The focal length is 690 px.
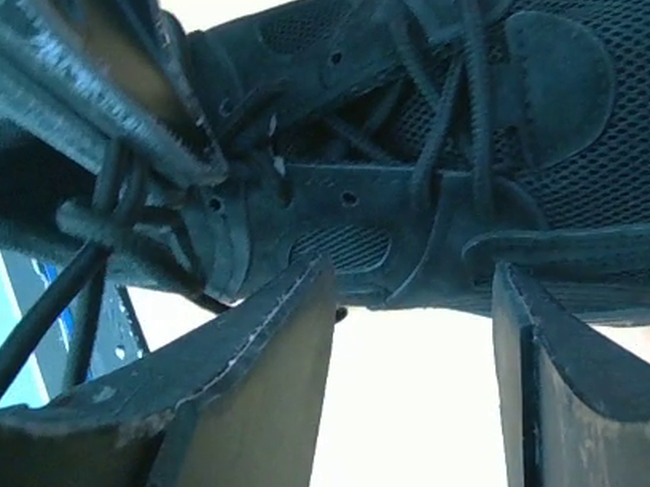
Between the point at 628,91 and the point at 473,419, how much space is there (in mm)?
150

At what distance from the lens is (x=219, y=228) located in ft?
0.546

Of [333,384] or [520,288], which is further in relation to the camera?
[333,384]

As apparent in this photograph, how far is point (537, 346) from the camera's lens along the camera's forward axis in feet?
0.294

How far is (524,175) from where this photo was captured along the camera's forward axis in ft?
0.427

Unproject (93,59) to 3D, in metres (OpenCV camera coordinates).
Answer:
(-0.040, -0.032, 0.124)

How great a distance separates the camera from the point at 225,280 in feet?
0.595

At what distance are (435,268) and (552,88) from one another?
5.1 cm

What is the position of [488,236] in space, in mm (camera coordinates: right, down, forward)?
(34, -1, 141)

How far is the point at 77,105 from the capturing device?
128mm

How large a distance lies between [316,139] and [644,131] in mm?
71

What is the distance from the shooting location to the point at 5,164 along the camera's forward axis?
0.755 ft

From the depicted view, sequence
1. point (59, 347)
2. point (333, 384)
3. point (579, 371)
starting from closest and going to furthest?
point (579, 371), point (333, 384), point (59, 347)

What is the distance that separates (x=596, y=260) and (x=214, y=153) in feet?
0.273

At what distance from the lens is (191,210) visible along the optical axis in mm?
164

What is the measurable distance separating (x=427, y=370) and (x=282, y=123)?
127mm

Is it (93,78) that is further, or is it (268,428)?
(93,78)

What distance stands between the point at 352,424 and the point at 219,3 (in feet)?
0.627

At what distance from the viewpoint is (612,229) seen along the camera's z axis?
128mm

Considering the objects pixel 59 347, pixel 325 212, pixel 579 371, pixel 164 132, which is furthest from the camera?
pixel 59 347

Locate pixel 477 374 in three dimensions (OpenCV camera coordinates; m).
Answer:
(0.052, 0.045, 0.232)

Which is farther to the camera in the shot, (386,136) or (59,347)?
(59,347)

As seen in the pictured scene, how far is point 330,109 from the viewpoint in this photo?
0.151m
